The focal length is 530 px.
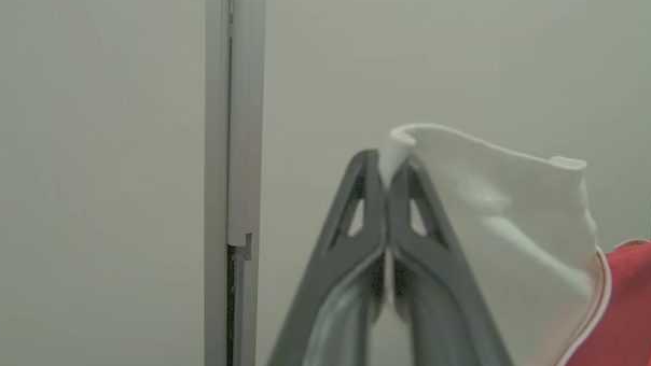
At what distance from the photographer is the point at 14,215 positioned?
0.55 metres

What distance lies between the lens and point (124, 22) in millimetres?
573

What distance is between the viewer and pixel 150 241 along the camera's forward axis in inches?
24.57

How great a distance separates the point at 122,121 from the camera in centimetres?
58.9

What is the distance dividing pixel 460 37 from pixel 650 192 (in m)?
0.63

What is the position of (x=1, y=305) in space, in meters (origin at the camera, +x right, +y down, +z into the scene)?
(-0.312, 0.118, 0.559)

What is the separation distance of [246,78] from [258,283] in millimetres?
256

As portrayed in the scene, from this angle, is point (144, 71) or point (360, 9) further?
point (360, 9)

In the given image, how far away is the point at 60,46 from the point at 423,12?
0.45m

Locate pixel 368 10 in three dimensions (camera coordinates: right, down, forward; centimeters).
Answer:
(5.7, -23.1, 68.3)

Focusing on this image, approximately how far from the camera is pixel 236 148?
651 mm

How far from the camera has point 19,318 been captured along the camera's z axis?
0.57 m

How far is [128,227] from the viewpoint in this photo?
61.0cm

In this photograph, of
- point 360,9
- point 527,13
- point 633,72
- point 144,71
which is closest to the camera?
point 144,71

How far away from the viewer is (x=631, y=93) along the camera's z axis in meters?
0.97

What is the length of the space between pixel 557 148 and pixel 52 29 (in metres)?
0.78

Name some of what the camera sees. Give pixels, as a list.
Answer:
- garment (526,235)

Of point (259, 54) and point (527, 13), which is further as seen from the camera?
point (527, 13)
